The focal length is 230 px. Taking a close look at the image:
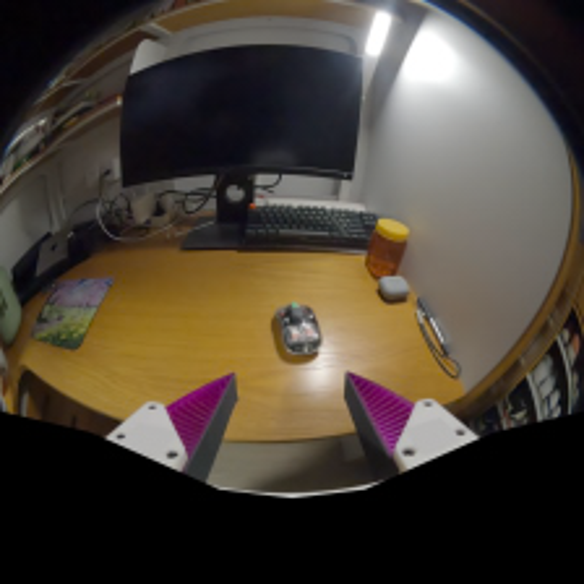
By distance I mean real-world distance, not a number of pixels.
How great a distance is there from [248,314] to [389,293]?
0.267 metres

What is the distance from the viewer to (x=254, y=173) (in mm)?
438

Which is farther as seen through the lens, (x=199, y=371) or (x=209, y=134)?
(x=209, y=134)

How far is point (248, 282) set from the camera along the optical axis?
0.440 metres

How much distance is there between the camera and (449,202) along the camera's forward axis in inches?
12.36

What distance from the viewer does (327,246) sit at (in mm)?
536

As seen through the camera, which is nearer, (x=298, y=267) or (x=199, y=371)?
(x=199, y=371)

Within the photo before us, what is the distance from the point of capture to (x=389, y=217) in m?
0.539

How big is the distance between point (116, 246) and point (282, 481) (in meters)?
1.111

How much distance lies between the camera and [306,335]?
0.321m

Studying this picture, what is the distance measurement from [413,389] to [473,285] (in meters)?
0.191

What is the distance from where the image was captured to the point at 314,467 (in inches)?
31.45

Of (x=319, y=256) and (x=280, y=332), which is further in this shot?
(x=319, y=256)

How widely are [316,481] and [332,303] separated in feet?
2.939

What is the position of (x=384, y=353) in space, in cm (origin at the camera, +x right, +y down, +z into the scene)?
(14.8, 10.0, 33.6)

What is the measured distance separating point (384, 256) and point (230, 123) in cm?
43.1

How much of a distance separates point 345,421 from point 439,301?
0.285m

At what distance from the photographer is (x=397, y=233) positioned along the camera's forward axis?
420mm

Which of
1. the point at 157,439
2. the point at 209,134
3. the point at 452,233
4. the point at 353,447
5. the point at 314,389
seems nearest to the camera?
the point at 157,439

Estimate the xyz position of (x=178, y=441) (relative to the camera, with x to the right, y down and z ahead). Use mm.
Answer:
(-48, 63, 70)

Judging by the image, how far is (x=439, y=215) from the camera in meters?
0.350

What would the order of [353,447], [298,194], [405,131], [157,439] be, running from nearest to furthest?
[157,439] < [405,131] < [298,194] < [353,447]

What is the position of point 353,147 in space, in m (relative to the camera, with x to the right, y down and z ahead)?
(0.132, -0.313, 0.411)
